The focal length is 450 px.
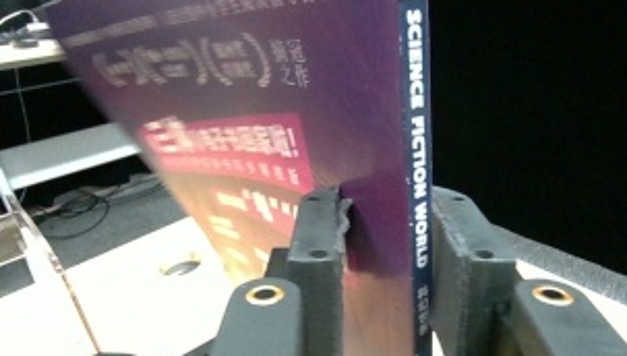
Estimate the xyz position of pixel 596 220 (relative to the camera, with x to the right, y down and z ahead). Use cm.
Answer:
(79.1, 11.8, 119.9)

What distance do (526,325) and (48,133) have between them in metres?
2.02

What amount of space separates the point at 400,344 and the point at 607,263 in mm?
1406

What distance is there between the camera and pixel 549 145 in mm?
1226

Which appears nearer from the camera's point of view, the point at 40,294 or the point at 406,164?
the point at 406,164

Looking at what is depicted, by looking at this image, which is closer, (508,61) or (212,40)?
(212,40)

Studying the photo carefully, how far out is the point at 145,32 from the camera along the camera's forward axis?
171mm

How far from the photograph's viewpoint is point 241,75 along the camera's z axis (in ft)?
0.42

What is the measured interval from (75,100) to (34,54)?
0.57 meters

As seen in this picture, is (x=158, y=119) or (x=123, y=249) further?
(x=123, y=249)

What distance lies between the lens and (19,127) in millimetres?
1718

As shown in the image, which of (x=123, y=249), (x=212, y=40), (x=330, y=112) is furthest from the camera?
(x=123, y=249)

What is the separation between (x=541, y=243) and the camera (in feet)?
4.45

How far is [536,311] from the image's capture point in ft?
0.21

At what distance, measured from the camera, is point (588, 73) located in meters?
1.09

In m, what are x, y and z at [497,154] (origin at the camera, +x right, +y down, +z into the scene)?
(0.569, -0.073, 1.358)

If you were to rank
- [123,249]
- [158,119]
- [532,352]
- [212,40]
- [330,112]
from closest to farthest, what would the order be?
[532,352]
[330,112]
[212,40]
[158,119]
[123,249]

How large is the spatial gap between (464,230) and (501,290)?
0.045 feet

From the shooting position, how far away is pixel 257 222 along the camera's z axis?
0.631 feet

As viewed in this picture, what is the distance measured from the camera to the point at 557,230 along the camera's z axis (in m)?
1.29

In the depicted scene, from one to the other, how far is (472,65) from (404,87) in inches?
53.98

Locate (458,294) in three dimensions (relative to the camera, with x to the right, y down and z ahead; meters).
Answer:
(0.025, 0.021, 0.076)

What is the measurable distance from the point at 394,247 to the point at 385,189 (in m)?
0.01
